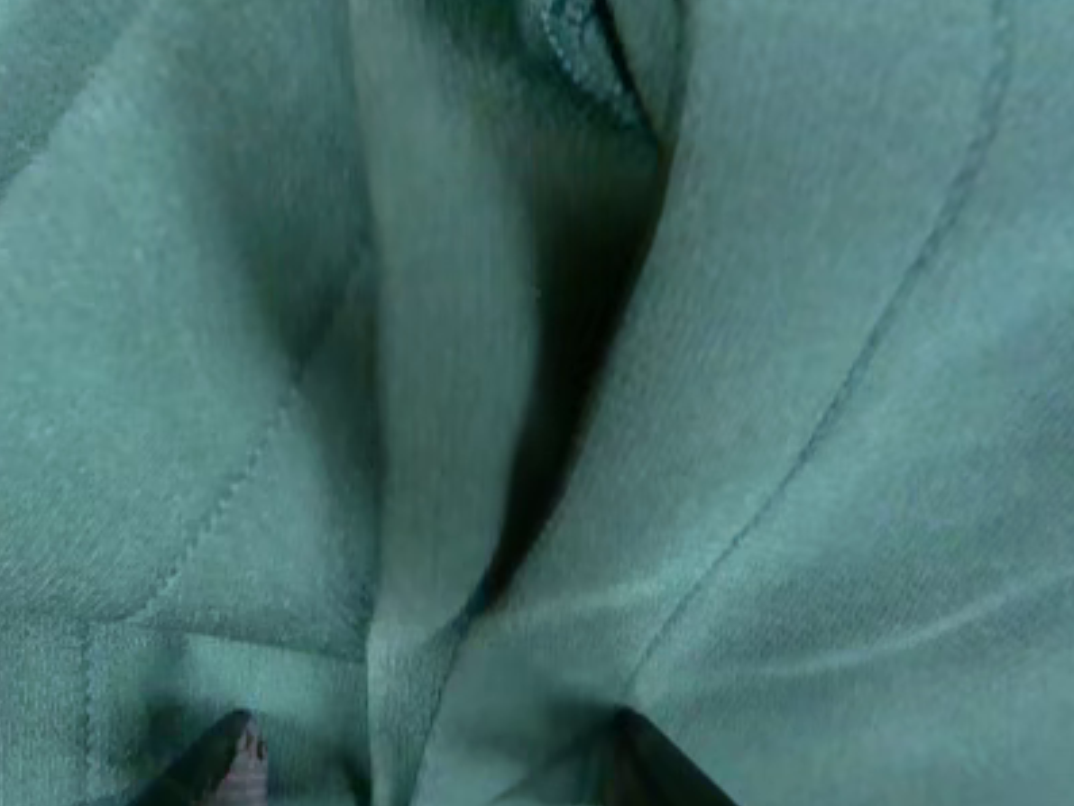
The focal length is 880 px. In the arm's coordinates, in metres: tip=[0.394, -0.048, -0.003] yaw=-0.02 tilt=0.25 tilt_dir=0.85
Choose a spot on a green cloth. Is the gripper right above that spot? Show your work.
Green cloth: pixel (647, 439)
Spot straight below the gripper: (430, 746)
Error right in the image: about 0.022 m
Error up in the image: about 0.035 m
Image right, in the arm's axes = (cos(yaw), sin(yaw)) = (cos(-0.02), sin(-0.02)) = (1.000, -0.020)
Image up, in the arm's axes = (-sin(yaw), cos(yaw)) = (0.020, 1.000)
Move = error right * image right + error up * image up = 0.022 * (1.000, -0.020) + 0.035 * (0.020, 1.000) = (0.023, 0.035) m
Goal = tip + move = (0.394, -0.048) + (0.023, 0.035) = (0.417, -0.013) m
Length of the move = sqrt(0.023^2 + 0.035^2) = 0.042 m
Lined up (within 0.02 m)? 0.042 >= 0.02, so no
